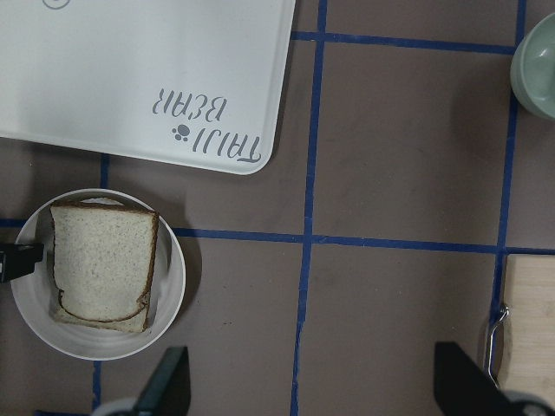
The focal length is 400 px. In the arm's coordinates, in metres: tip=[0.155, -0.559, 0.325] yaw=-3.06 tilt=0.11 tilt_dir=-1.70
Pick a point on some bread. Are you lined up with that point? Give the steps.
Bread: pixel (105, 243)
Spot straight below the gripper: (284, 254)
Error right in the picture ≈ -0.195 m
Error up in the picture ≈ 0.023 m
Picture right, in the arm's axes = (cos(yaw), sin(yaw)) = (cos(-3.06), sin(-3.06)) = (-0.997, -0.082)
Picture up, in the arm's axes = (-sin(yaw), cos(yaw)) = (0.082, -0.997)
Move = error right * picture right + error up * picture up = -0.195 * (-0.997, -0.082) + 0.023 * (0.082, -0.997) = (0.196, -0.007) m
Goal = tip + move = (0.155, -0.559) + (0.196, -0.007) = (0.351, -0.566) m
Distance to move = sqrt(0.196^2 + (-0.007)^2) = 0.196 m
Lined up (within 0.02 m)? 0.196 >= 0.02, so no
